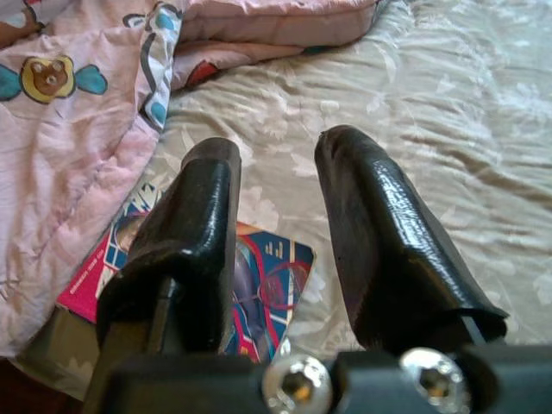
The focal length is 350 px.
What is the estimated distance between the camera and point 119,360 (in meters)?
0.06

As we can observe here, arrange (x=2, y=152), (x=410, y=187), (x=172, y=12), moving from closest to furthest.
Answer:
(x=410, y=187) → (x=2, y=152) → (x=172, y=12)

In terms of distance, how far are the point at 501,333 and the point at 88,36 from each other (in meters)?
0.51

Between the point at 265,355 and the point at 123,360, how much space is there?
219 millimetres

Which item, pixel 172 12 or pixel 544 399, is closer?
pixel 544 399

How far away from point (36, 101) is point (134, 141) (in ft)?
0.41

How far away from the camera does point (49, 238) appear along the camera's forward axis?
312mm

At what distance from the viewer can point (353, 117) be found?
42.9 cm

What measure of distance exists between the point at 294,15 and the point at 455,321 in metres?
0.48

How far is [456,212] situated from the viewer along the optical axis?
1.148 feet

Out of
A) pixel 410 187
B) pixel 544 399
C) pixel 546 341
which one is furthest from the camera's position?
pixel 546 341

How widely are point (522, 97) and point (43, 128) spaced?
0.58m

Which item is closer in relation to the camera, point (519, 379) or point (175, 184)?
point (519, 379)

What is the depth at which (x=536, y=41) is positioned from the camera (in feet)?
1.70

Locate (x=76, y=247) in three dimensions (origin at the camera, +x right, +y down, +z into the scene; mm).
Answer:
(-176, 38, 308)

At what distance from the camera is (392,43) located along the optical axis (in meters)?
0.52

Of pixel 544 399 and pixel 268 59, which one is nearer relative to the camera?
pixel 544 399

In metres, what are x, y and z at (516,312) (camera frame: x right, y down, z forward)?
(0.206, 0.093, 0.293)

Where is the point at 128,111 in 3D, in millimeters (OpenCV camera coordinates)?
(-158, -100, 374)

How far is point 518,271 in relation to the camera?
0.31 meters

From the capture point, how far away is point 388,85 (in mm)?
465

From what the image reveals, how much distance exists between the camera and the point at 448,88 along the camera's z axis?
0.46 meters

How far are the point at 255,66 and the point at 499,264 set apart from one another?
37.8 centimetres
